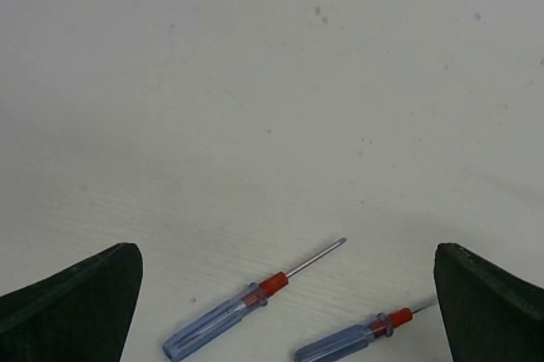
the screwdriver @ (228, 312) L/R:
Left
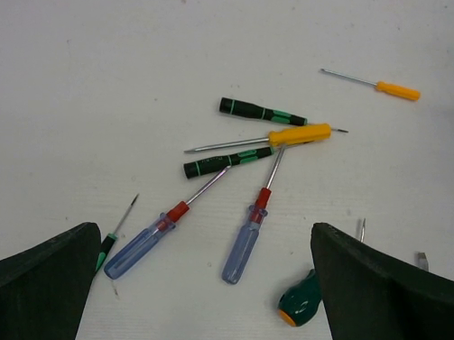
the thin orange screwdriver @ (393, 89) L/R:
Right
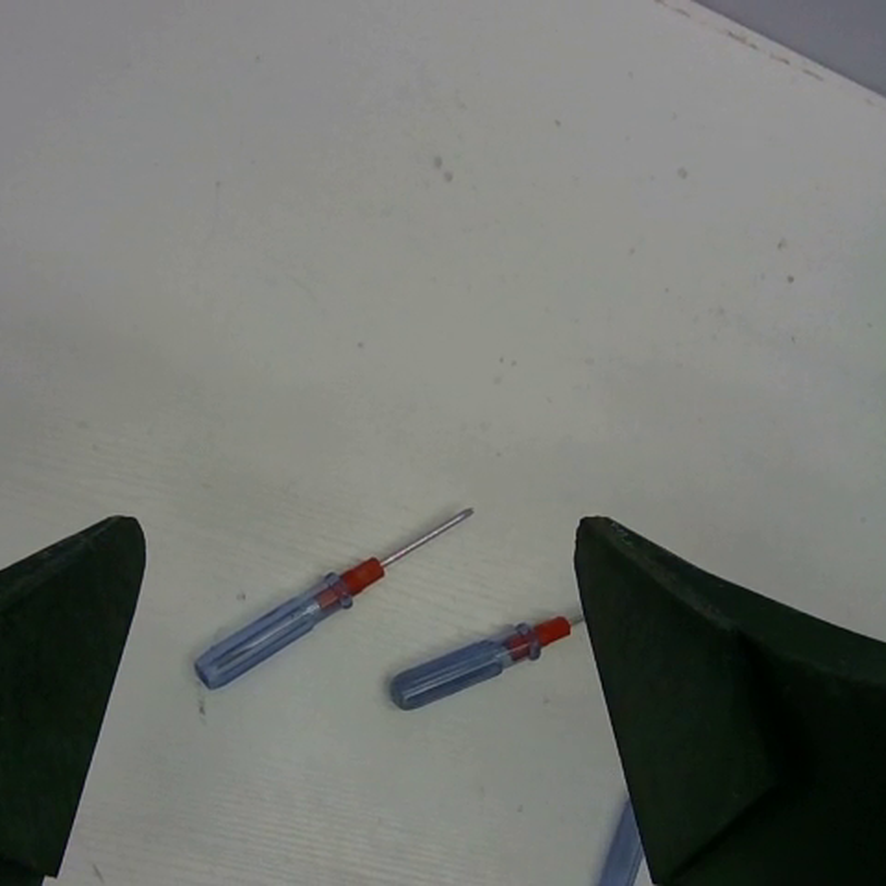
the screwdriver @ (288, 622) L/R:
Left
